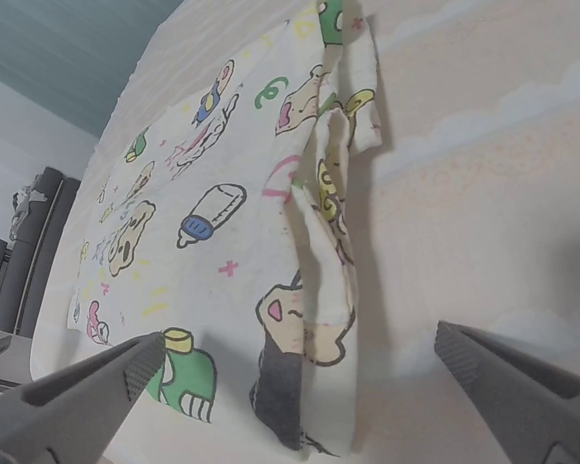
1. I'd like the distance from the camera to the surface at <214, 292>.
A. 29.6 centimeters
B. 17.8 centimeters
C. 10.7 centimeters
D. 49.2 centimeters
C
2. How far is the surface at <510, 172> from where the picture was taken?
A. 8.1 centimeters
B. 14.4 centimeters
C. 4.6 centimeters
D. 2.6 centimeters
A
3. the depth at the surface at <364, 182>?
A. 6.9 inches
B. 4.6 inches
B
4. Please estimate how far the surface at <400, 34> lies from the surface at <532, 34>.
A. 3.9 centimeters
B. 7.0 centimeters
B
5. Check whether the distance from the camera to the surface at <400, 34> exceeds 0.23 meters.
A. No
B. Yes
A
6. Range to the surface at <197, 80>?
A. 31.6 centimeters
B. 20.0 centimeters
A
